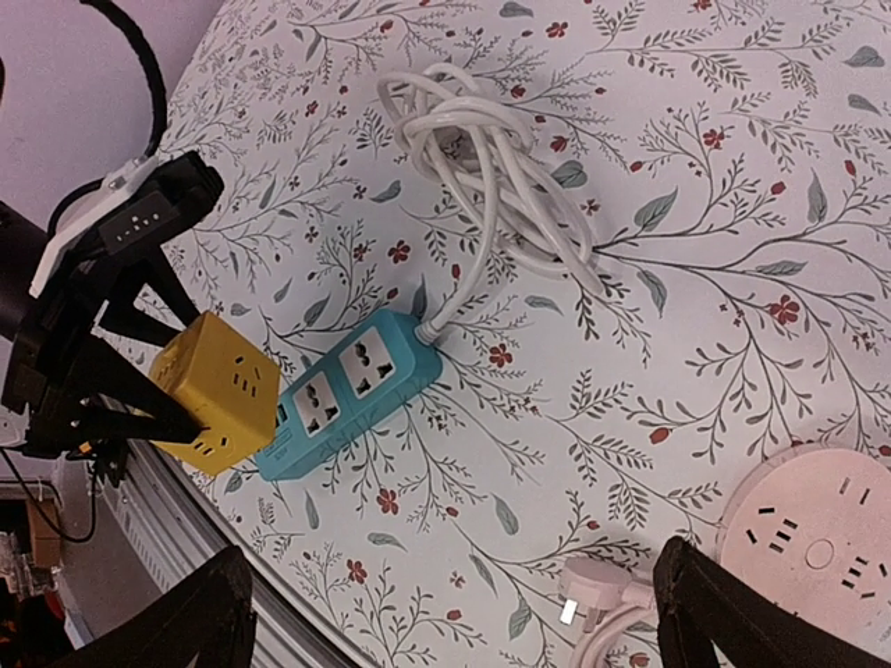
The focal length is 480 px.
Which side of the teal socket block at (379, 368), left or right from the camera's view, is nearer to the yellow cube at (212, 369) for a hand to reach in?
left

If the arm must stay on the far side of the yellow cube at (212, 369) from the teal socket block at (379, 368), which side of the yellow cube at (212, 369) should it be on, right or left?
left

